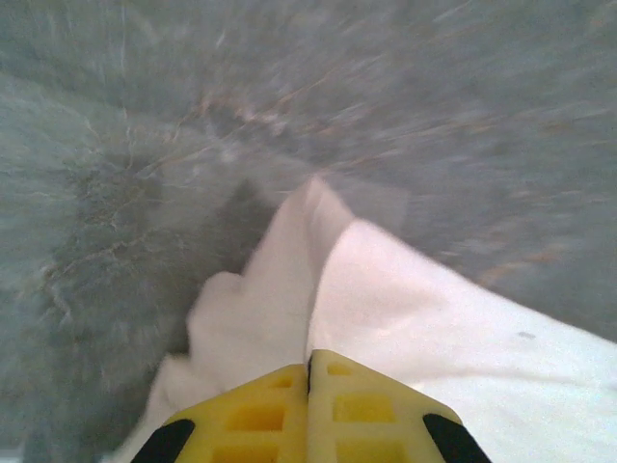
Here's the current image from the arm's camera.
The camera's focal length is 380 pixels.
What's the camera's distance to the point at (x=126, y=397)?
~153 millimetres
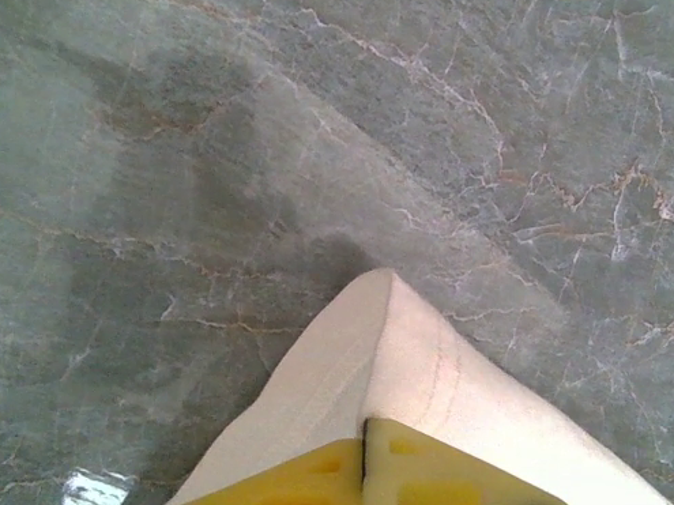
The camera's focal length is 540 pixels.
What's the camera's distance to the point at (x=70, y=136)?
~109 millimetres
